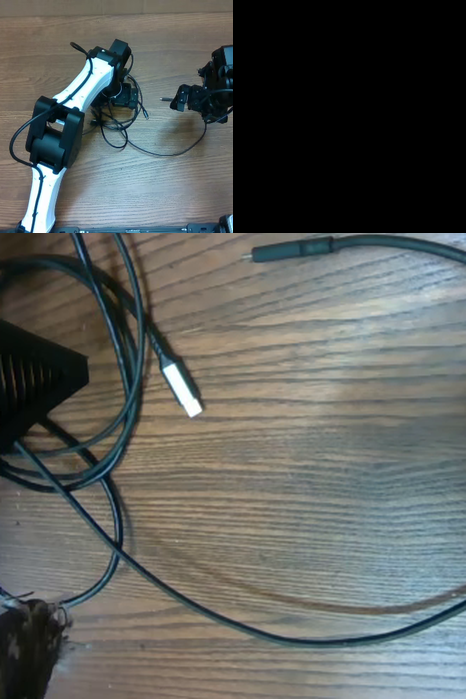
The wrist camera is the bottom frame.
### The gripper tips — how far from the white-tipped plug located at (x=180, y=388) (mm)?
~168 millimetres.

